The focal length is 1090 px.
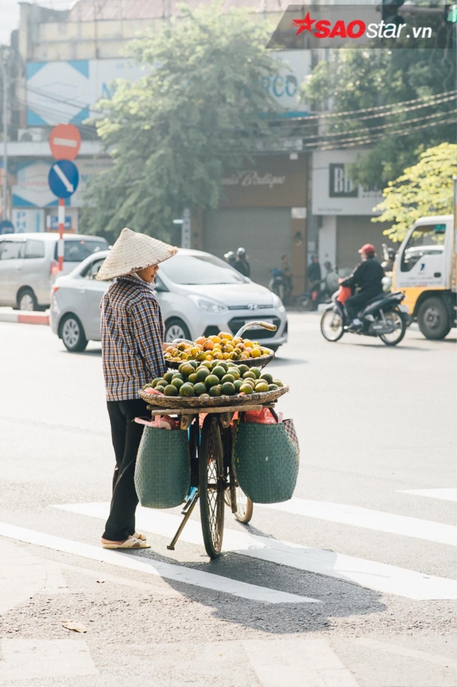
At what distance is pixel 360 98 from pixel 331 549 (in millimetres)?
32334

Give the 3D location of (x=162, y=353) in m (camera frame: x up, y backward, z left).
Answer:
(-0.06, -6.02, 0.36)

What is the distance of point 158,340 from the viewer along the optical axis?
6.00 metres

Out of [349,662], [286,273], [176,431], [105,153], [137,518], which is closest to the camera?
[349,662]

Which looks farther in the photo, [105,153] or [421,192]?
[105,153]

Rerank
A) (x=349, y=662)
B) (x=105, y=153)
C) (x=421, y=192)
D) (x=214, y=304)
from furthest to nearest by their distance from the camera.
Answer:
(x=105, y=153), (x=421, y=192), (x=214, y=304), (x=349, y=662)

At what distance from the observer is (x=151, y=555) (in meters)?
5.81

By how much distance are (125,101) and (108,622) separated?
3470 cm

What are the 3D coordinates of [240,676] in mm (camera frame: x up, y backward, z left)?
(-1201, -3932, -45)

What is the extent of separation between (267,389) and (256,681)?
80.2 inches

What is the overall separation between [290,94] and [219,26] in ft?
14.0

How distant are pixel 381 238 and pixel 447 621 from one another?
34455mm

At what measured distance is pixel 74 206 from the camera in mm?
43781

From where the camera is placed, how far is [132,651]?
4.23 m

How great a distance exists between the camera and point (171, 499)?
5574 mm

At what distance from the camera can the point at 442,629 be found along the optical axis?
4.54 m

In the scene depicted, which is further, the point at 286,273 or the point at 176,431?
the point at 286,273

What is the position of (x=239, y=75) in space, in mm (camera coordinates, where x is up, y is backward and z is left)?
(8967, -36469, -362)

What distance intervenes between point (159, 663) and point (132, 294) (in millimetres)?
2420

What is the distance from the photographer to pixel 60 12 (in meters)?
47.3

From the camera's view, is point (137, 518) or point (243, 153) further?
point (243, 153)

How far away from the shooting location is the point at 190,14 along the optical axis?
3744 cm

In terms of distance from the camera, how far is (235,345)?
6.29 m
